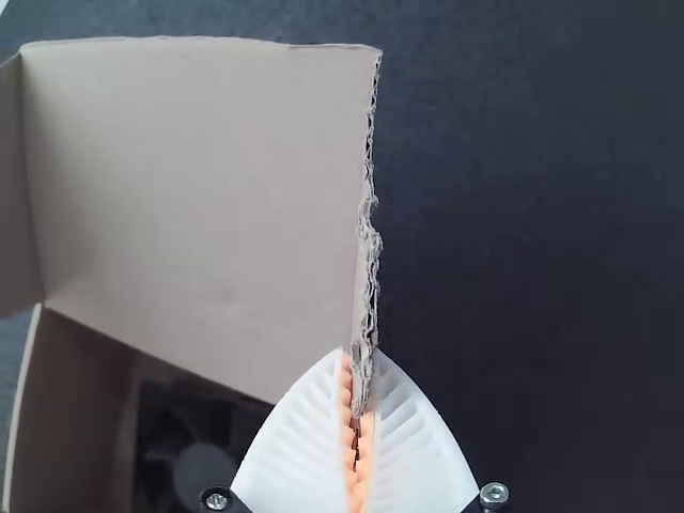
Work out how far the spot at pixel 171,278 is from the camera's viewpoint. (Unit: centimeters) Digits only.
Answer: 20.8
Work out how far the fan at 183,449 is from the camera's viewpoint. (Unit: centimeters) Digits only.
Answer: 28.8
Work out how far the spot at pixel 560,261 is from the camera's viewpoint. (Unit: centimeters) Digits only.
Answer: 27.7
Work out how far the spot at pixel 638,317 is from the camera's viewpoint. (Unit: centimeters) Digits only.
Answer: 25.9
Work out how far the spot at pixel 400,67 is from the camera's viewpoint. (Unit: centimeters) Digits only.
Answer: 32.6
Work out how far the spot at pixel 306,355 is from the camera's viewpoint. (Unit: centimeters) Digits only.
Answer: 19.5
